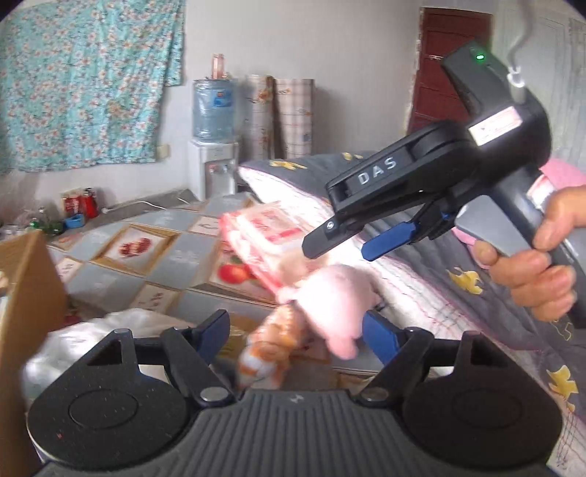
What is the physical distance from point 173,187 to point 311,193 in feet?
5.261

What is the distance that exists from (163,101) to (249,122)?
0.588 metres

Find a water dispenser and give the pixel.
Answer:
(214, 147)

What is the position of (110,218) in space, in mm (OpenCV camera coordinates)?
(-1136, -195, 1391)

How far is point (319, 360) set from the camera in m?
0.275

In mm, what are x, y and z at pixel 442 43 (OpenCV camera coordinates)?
(1450, -2051, 1832)

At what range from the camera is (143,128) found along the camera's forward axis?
4.556 feet

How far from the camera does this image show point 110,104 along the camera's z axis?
1183 mm

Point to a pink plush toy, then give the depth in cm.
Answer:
(335, 297), 25.8 cm

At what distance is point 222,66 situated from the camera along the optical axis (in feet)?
4.206

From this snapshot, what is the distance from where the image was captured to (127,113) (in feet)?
4.192

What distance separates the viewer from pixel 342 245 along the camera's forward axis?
0.364m

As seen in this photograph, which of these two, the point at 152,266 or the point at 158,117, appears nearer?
the point at 152,266

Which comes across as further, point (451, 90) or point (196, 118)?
point (451, 90)

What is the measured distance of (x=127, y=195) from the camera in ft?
5.124

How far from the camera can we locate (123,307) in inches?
11.91

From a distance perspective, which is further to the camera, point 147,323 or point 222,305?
point 222,305

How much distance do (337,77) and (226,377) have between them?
2.255 meters

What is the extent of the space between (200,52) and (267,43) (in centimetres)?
46.4
